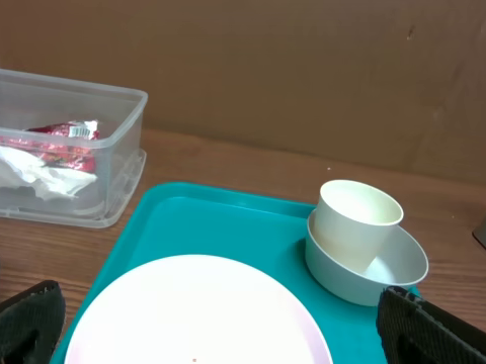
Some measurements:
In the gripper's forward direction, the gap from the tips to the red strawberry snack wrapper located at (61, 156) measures 22.9 cm.
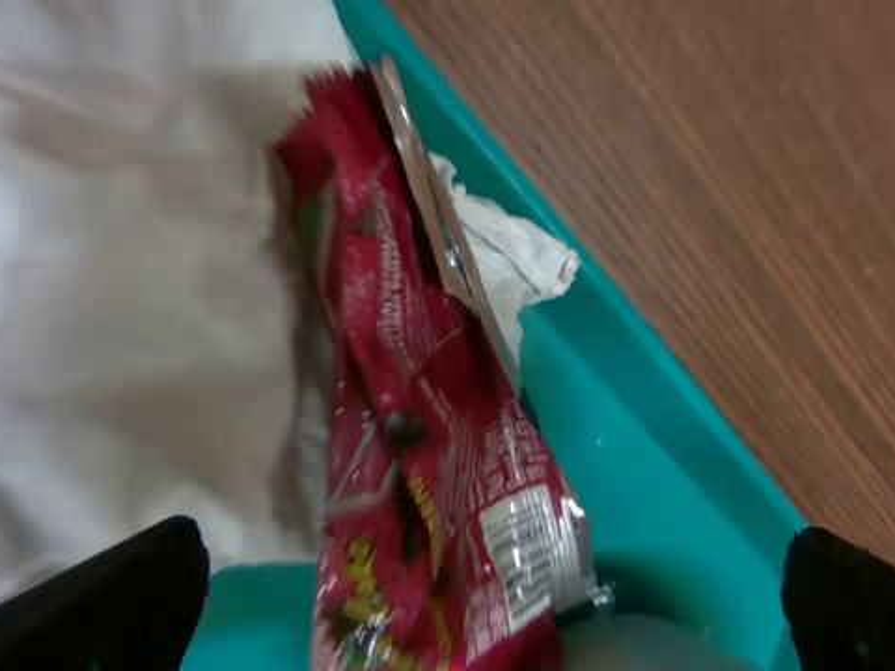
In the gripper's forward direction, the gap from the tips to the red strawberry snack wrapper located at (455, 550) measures 1.8 cm.
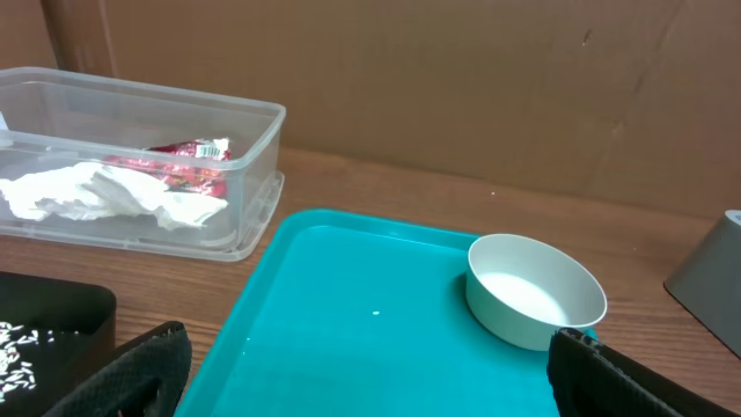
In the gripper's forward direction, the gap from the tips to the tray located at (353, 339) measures 15.2 cm.
